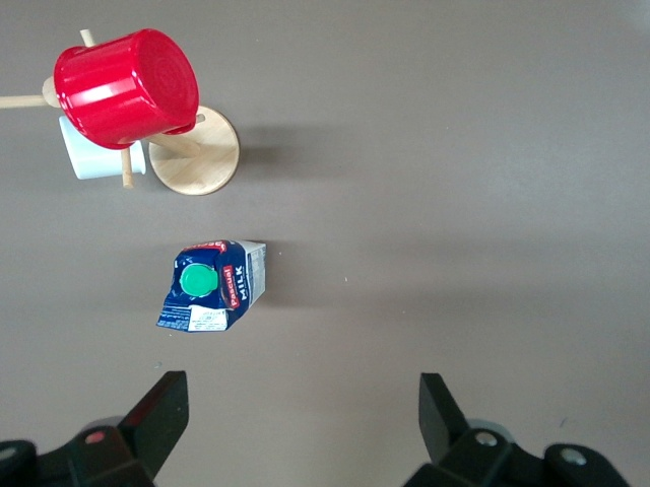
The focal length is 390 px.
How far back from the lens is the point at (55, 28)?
Approximately 54 centimetres.
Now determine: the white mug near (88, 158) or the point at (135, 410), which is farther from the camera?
The white mug near (88, 158), it's more distant.
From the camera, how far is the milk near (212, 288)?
Roughly 38 centimetres.
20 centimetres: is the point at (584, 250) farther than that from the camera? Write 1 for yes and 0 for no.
1
